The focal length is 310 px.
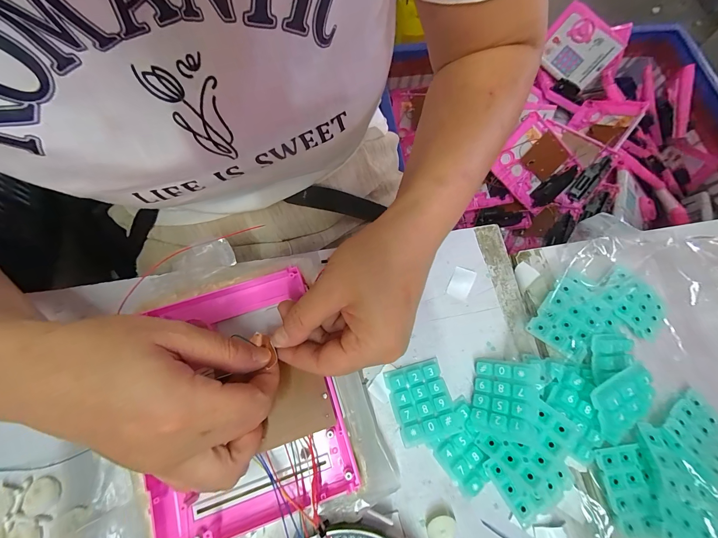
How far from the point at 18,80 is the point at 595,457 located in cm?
42.2

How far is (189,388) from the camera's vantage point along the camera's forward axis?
0.15 meters

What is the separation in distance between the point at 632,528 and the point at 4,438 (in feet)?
1.85

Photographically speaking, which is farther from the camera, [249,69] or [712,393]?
[712,393]

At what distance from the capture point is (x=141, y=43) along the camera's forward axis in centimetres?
15.3

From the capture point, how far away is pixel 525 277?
0.29 meters

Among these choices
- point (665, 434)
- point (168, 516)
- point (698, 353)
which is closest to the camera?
point (168, 516)

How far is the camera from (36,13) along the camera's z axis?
132 millimetres

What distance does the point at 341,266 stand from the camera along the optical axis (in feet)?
0.61

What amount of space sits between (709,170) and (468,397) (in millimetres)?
955

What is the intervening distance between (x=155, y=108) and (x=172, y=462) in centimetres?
18.9

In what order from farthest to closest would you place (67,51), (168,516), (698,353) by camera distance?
(698,353)
(168,516)
(67,51)

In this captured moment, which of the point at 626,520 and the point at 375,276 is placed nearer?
the point at 375,276

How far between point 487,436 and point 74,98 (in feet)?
1.11

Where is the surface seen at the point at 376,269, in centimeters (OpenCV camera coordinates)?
(1.0, 0.0, 17.7)

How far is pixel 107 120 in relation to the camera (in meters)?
0.16

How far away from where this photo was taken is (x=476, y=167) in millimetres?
223

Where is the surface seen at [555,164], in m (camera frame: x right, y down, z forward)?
(0.401, -0.212, 0.629)

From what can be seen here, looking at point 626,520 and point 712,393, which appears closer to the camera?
point 626,520

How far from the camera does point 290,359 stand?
0.20m

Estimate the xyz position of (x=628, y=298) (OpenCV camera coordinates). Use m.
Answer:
(0.239, 0.026, 0.274)

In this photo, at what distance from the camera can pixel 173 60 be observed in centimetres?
15.7

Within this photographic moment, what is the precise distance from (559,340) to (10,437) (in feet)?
1.78
